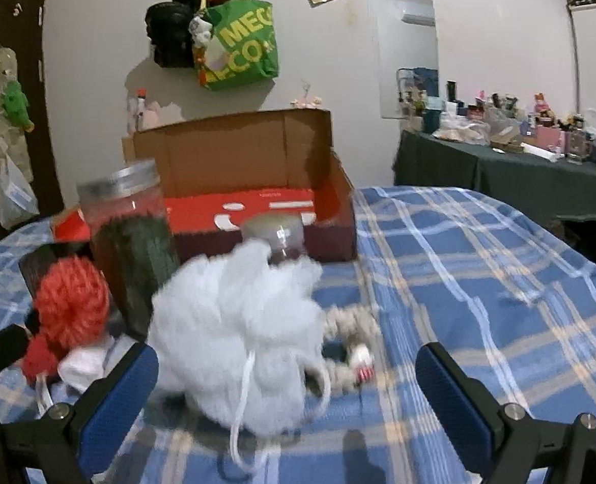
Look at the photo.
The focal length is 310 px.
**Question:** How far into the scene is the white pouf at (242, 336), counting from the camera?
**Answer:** In this image, the depth of the white pouf at (242, 336) is roughly 127 millimetres.

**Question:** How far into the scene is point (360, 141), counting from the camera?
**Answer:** In this image, the depth of point (360, 141) is roughly 1362 millimetres.

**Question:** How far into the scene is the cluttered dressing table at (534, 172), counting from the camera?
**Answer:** In this image, the depth of the cluttered dressing table at (534, 172) is roughly 718 millimetres.

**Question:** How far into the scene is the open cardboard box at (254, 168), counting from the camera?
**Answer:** In this image, the depth of the open cardboard box at (254, 168) is roughly 525 millimetres.

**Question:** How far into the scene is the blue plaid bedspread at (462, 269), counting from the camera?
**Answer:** In this image, the depth of the blue plaid bedspread at (462, 269) is roughly 278 millimetres.

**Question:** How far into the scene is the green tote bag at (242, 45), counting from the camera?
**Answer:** In this image, the depth of the green tote bag at (242, 45) is roughly 1030 millimetres.

